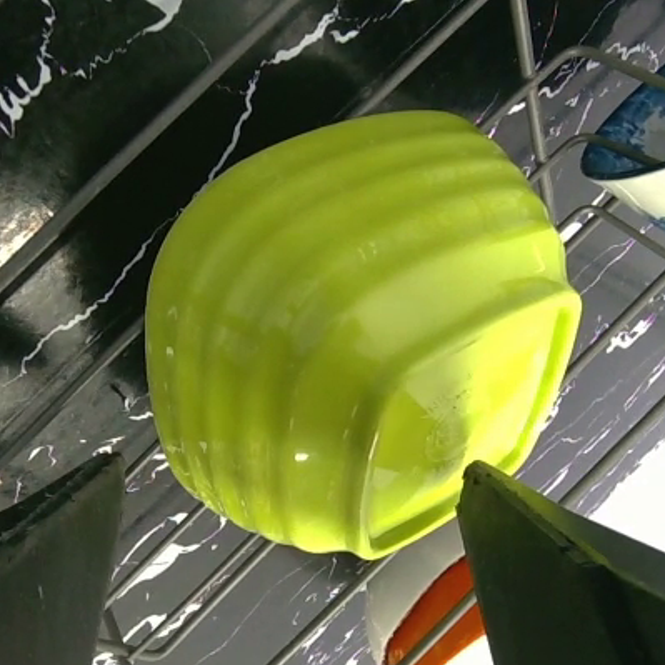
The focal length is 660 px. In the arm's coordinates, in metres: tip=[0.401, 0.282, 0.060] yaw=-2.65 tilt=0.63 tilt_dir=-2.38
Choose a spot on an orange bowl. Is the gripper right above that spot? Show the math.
Orange bowl: at (425, 625)
Spot straight below the gripper: (285, 472)
Error right in the picture ≈ 0.074 m
Error up in the picture ≈ -0.153 m
Picture right, in the arm's axes = (cos(yaw), sin(yaw)) = (cos(-2.65), sin(-2.65)) = (-0.882, -0.472)
Picture up, in the arm's axes = (-sin(yaw), cos(yaw)) = (0.472, -0.882)
Move = error right × picture right + error up × picture up = 0.074 × (-0.882, -0.472) + (-0.153) × (0.472, -0.882) = (-0.137, 0.100) m
Goal = tip + move = (0.401, 0.282) + (-0.137, 0.100) = (0.264, 0.382) m
Distance to move = √((-0.137)² + 0.100²) = 0.170 m
Lined up (within 0.02 m)? 0.170 ≥ 0.02, so no
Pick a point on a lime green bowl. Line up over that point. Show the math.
Lime green bowl: at (354, 330)
Spot straight below the gripper: (285, 472)
Error right in the picture ≈ 0.006 m
Error up in the picture ≈ 0.045 m
Picture right, in the arm's axes = (cos(yaw), sin(yaw)) = (cos(-2.65), sin(-2.65)) = (-0.882, -0.472)
Picture up, in the arm's axes = (-sin(yaw), cos(yaw)) = (0.472, -0.882)
Move = error right × picture right + error up × picture up = 0.006 × (-0.882, -0.472) + 0.045 × (0.472, -0.882) = (0.016, -0.043) m
Goal = tip + move = (0.401, 0.282) + (0.016, -0.043) = (0.417, 0.239) m
Distance to move = √(0.016² + (-0.043)²) = 0.046 m
Already lined up (within 0.02 m)? 0.046 ≥ 0.02, so no
